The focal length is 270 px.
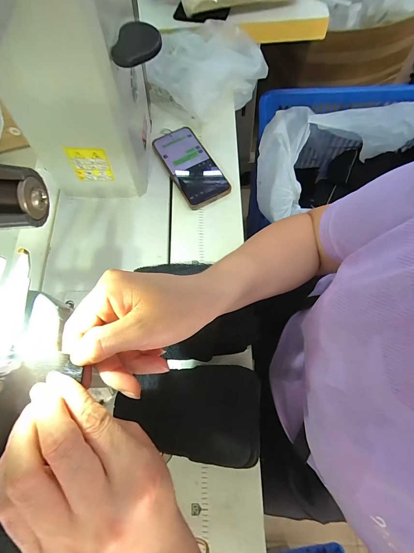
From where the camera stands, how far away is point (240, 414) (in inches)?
11.89

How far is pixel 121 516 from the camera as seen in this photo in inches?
5.19

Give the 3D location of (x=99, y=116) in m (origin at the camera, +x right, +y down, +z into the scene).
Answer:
(-0.119, -0.177, 0.301)

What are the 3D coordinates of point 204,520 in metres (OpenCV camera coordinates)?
(-0.002, 0.268, 0.298)

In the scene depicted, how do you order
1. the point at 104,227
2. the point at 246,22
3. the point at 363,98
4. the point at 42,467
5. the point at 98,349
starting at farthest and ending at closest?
the point at 363,98, the point at 246,22, the point at 104,227, the point at 98,349, the point at 42,467

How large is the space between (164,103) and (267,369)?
517 millimetres

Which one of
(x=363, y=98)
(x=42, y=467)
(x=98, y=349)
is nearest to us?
(x=42, y=467)

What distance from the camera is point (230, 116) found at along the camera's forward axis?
19.34 inches

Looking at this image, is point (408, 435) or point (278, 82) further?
point (278, 82)

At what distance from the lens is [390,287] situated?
7.69 inches

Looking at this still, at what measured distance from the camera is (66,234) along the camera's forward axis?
0.409 metres

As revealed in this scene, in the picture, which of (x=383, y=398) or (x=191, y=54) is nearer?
(x=383, y=398)

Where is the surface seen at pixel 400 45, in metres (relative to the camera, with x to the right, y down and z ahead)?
(0.651, -0.778, 0.912)

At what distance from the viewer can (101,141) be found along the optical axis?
33.3 cm

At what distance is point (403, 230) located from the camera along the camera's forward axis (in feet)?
0.695

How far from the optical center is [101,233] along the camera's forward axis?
41.6 centimetres

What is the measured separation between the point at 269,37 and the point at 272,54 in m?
0.372

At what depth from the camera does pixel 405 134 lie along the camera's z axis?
0.670 m

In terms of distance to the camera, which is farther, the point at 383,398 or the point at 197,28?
the point at 197,28

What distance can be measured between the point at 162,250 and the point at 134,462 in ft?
0.993

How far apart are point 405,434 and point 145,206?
16.21 inches

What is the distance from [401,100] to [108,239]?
82.8cm

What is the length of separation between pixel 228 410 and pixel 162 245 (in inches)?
9.64
